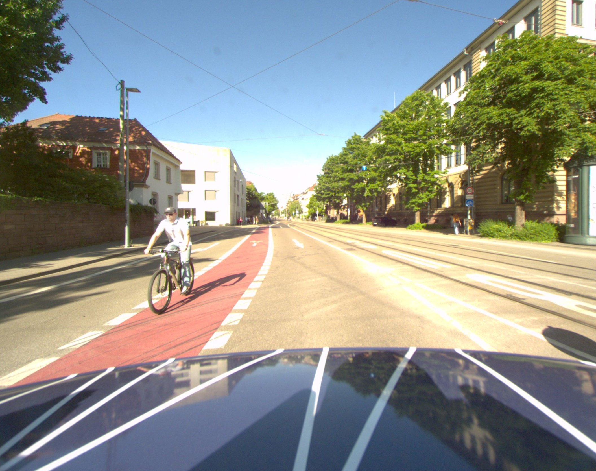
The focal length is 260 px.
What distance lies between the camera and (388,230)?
92.1ft

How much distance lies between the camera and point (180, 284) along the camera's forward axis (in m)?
5.39

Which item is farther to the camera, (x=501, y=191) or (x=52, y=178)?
(x=501, y=191)

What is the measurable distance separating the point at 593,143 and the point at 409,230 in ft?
53.9

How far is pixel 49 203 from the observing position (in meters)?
13.1

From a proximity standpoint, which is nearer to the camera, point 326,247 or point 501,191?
point 326,247

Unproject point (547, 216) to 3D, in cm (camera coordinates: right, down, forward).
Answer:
(1913, -143, 1752)

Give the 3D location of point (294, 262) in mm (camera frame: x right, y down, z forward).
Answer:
(-38, 1000, 9714)

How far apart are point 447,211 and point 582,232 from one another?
61.4ft

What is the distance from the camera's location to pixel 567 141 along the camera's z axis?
10.9 m

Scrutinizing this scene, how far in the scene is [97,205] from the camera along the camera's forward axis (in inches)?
646

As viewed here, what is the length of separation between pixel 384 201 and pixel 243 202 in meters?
36.1

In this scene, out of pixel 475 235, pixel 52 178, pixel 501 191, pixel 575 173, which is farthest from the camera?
pixel 501 191

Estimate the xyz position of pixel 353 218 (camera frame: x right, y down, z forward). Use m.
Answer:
(15.42, -4.52, 68.40)

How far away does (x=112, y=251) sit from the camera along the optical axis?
14535 millimetres

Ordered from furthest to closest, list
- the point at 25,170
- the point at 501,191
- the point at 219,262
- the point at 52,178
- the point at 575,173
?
the point at 501,191, the point at 52,178, the point at 25,170, the point at 575,173, the point at 219,262

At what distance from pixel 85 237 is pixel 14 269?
5.71 m

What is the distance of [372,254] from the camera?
35.3 feet

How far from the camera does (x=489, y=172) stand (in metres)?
22.5

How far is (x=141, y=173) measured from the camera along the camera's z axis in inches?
925

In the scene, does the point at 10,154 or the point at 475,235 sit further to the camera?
the point at 475,235

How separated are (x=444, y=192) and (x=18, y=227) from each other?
3488cm

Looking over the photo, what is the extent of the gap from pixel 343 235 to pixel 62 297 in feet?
56.2
